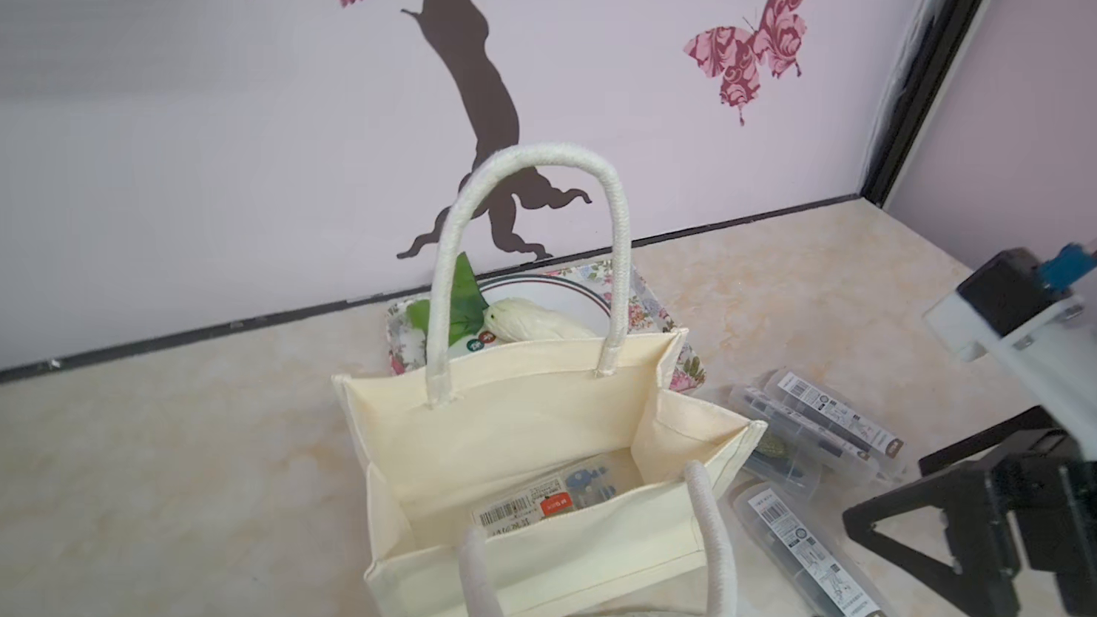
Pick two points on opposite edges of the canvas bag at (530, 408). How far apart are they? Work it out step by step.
Actual size ≈ 27.2 cm
Edge pixels: (455, 201), (600, 601)
Size in the image = √((600 - 455)² + (601 - 201)²) = 425 px
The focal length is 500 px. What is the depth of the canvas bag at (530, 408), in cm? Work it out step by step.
Distance = focal length · actual size / size in the image = 500 · 27.2 / 425 = 32.0 cm
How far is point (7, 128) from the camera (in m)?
0.40
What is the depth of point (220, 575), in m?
0.36
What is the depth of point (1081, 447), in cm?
21.6
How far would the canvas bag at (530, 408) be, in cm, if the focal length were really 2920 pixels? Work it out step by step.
Distance = focal length · actual size / size in the image = 2920 · 27.2 / 425 = 186.9 cm
